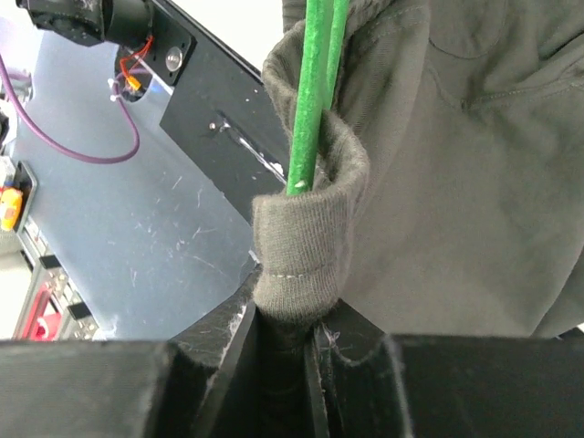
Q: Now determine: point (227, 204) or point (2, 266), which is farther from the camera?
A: Point (2, 266)
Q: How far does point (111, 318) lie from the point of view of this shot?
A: 66.8 cm
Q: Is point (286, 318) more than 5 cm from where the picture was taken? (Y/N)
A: Y
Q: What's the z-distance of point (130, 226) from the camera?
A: 60.1 cm
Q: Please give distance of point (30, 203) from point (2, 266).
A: 233.1 cm
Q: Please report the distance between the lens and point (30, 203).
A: 79.4 cm
